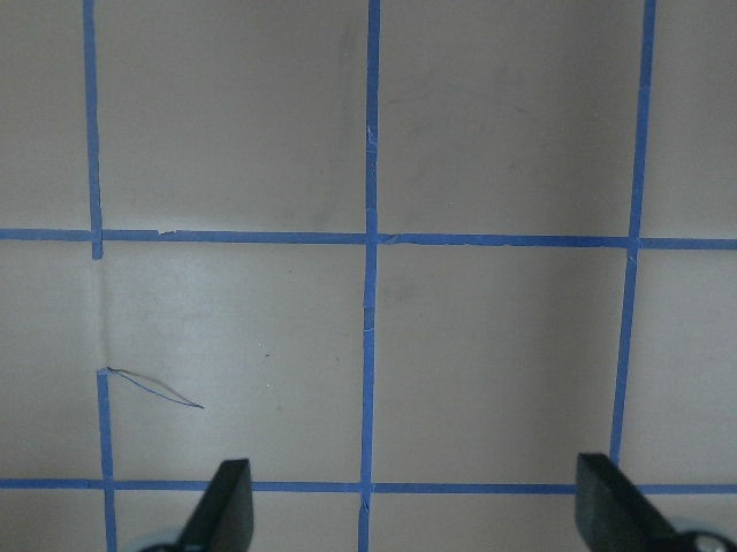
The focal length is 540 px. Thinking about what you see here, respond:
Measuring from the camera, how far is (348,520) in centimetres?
52.0

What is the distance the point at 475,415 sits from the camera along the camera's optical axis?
50.7cm

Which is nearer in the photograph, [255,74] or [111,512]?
[255,74]

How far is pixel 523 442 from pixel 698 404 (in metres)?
0.171

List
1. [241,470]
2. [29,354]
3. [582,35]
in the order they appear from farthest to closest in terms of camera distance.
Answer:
[29,354], [582,35], [241,470]

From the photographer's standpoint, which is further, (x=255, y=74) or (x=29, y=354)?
(x=29, y=354)

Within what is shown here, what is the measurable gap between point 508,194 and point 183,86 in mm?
299

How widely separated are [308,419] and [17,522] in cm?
30.3

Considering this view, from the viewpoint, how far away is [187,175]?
47.3 centimetres

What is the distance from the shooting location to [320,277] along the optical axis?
487mm

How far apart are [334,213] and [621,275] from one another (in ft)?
0.879

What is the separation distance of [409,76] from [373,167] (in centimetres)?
8.3

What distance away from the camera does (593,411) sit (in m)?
0.508

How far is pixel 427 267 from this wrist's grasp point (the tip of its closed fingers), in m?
0.336

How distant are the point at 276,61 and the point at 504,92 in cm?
19.9

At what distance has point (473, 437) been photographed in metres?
0.510

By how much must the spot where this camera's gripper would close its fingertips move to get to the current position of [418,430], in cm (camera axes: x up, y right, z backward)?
(-8.9, 3.3, -34.8)

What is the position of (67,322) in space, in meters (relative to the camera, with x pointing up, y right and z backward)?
(-0.043, -0.278, -0.489)

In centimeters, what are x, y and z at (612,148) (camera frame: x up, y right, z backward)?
(11.3, 21.4, -47.5)

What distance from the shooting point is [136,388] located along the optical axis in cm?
49.9

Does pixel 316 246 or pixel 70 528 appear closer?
pixel 316 246

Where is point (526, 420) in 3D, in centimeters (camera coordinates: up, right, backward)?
(-13.7, 14.8, -50.9)

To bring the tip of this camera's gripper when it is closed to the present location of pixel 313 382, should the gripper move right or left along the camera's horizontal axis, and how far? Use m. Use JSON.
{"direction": "left", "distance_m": 0.065}

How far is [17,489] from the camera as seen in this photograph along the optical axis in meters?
0.511

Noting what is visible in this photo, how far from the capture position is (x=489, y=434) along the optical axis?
51.0cm

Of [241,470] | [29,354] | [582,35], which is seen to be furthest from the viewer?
[29,354]

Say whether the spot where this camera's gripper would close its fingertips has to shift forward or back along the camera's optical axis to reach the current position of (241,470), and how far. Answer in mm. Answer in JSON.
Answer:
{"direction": "back", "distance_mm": 22}
